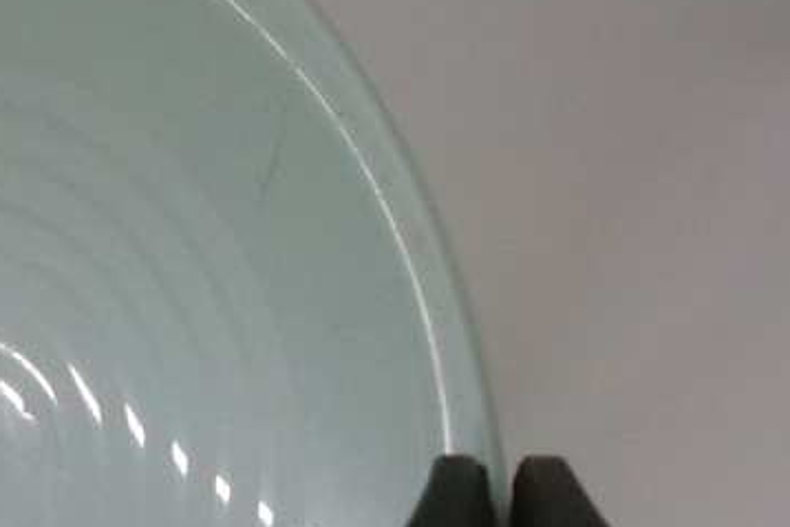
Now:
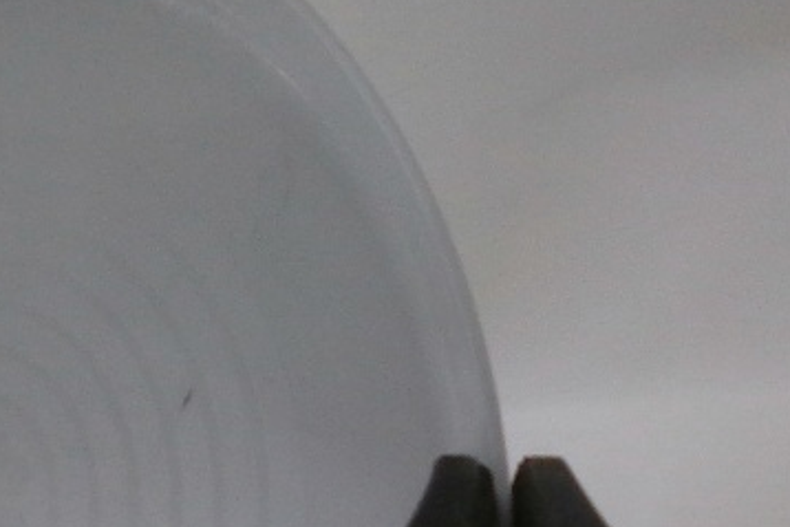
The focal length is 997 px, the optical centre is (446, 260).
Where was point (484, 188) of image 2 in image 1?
out of view
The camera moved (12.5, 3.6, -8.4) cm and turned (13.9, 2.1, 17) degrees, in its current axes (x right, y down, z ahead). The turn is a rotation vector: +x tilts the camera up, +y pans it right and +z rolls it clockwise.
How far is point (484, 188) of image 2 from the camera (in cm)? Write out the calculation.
Match in image 1: out of view, so can't triangulate
Estimated depth ≈ 29.3 cm
